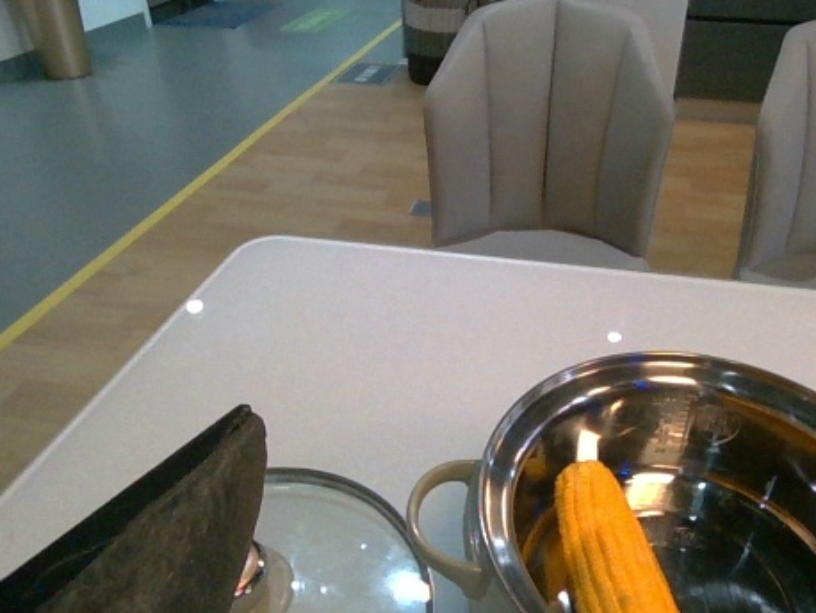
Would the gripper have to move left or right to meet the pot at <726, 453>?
Right
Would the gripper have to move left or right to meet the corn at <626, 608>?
Right
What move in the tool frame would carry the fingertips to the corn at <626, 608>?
Right by 2.2 in / down by 9.0 in / forward by 5.3 in
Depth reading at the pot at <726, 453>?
17.4 in
